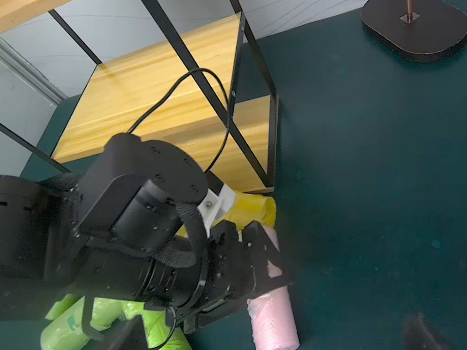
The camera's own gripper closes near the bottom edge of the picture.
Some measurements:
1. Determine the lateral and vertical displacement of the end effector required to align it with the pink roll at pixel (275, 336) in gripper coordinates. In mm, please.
7 mm right / 233 mm down
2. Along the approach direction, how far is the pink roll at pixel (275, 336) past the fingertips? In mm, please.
173 mm
